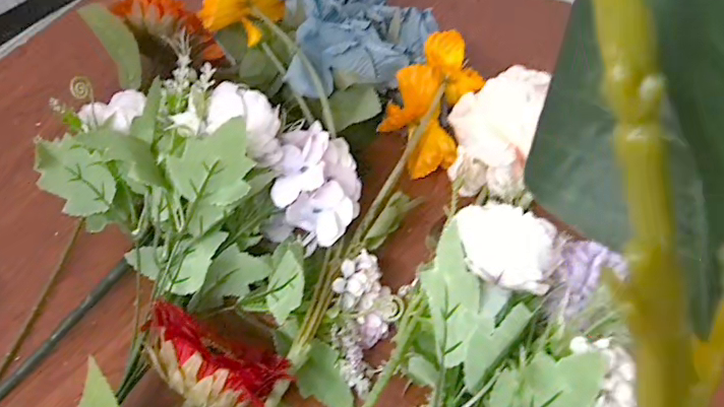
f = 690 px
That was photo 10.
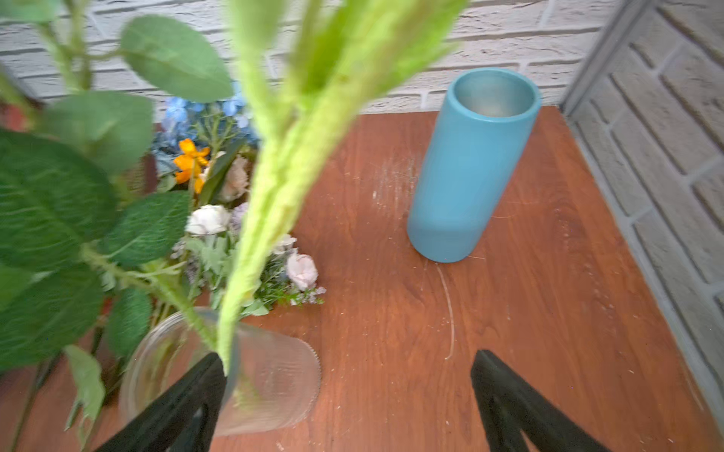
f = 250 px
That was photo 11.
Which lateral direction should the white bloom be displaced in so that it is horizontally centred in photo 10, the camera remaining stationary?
Left.
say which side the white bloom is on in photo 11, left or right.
Left.
